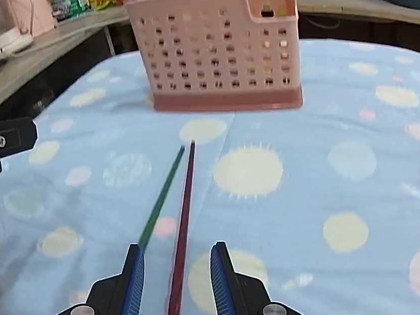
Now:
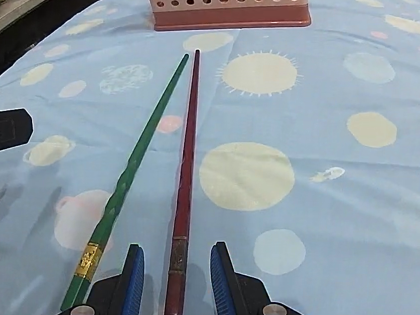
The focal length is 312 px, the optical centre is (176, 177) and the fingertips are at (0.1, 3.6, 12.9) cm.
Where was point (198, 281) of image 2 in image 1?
out of view
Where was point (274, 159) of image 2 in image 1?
[253, 267]
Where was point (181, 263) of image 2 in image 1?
out of view
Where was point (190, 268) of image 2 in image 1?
out of view
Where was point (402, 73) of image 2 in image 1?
[384, 163]
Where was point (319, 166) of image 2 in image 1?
[292, 274]
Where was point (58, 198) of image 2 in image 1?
[68, 290]
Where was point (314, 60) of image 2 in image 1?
[300, 154]
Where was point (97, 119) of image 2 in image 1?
[101, 214]
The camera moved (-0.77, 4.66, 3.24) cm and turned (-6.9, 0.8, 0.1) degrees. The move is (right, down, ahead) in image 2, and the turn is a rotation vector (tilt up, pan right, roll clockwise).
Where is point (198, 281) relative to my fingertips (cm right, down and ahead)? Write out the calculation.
In image 1: out of view, so can't triangulate
Depth ≈ 13.5 cm
Right of the camera ≈ 1.0 cm
Down from the camera ≈ 4.7 cm
Offset = (right, down, depth) − fingertips = (1.0, 4.7, 13.5) − (0.1, 3.6, 12.9) = (0.9, 1.1, 0.6) cm
Would the fingertips close on that exact spot? maybe
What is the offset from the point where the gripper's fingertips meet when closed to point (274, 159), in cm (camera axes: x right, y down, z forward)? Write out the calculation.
In image 1: (253, 267)
Lens distortion: too large to triangulate
Depth ≈ 17.4 cm
Right of the camera ≈ 5.6 cm
Down from the camera ≈ -1.1 cm
Offset = (right, down, depth) − fingertips = (5.6, -1.1, 17.4) − (0.1, 3.6, 12.9) = (5.5, -4.7, 4.5) cm
Would the fingertips close on that exact spot? no
